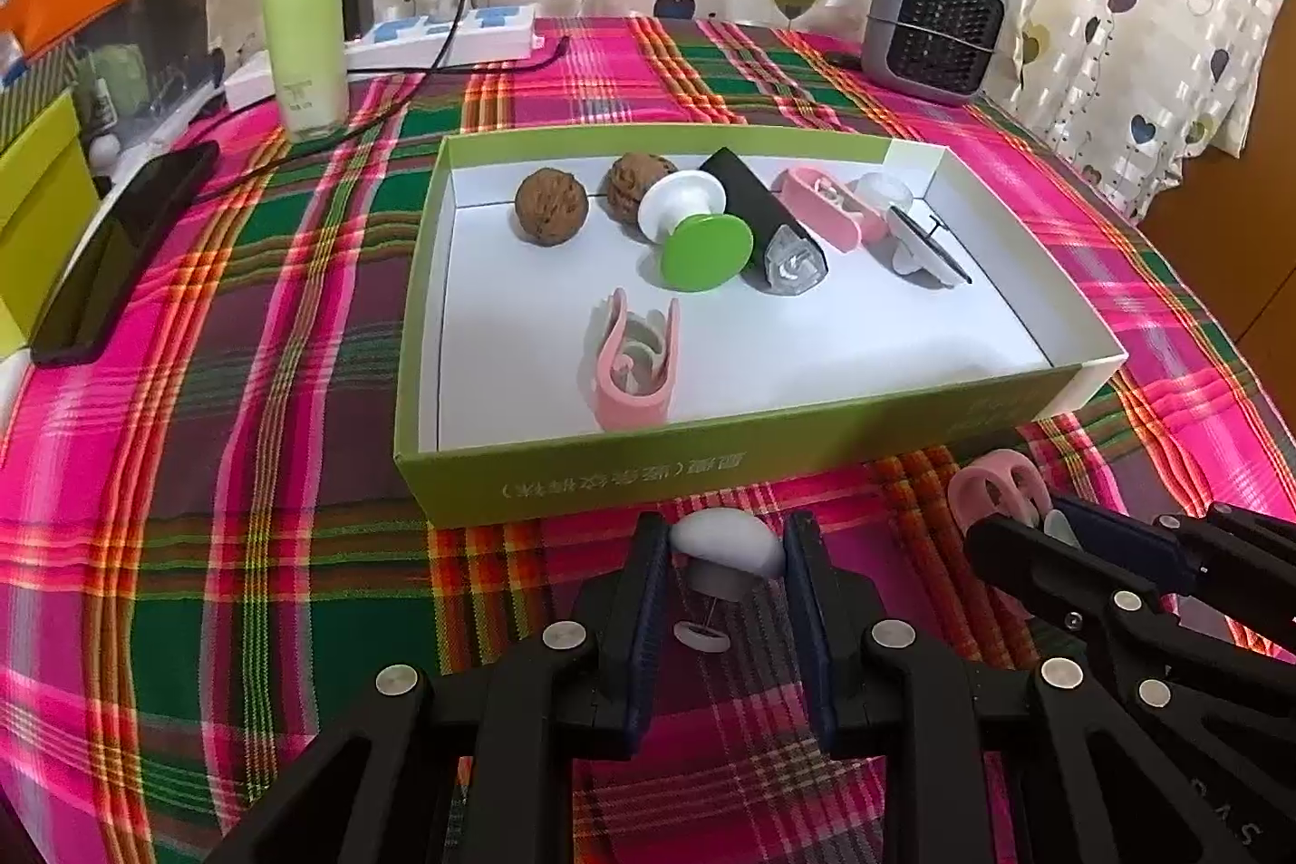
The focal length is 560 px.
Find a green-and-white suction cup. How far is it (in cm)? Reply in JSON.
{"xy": [698, 237], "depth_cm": 18.0}
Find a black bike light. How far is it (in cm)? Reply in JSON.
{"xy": [771, 222], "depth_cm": 19.3}
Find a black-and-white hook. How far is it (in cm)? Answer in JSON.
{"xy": [923, 237], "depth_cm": 21.0}
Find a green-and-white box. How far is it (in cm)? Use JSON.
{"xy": [725, 468], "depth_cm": 14.1}
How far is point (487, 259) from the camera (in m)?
0.19
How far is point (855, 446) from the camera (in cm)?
15.4
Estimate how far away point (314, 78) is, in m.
0.21
